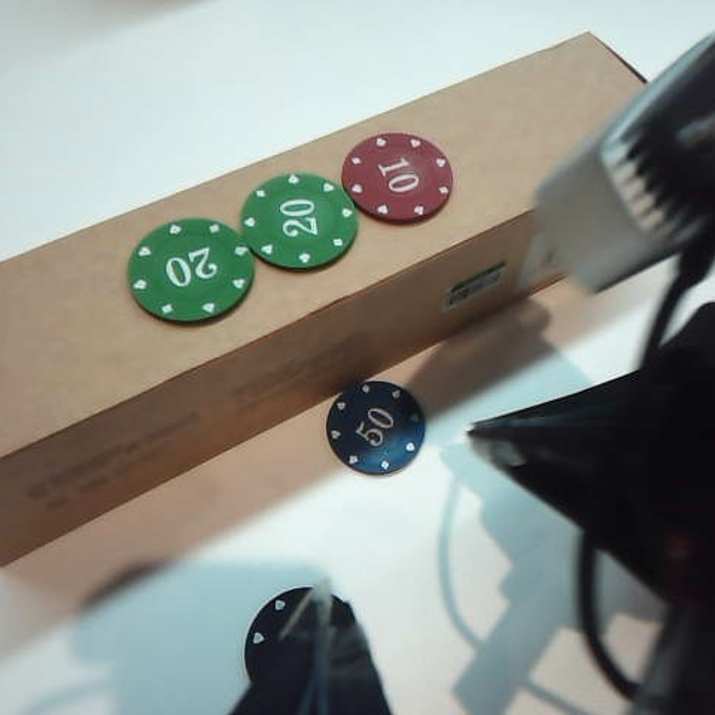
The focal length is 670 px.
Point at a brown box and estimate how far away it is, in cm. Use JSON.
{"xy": [81, 388], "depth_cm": 19.7}
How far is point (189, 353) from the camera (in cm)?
20.4
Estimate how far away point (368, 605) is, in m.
0.238
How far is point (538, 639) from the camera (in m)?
0.236
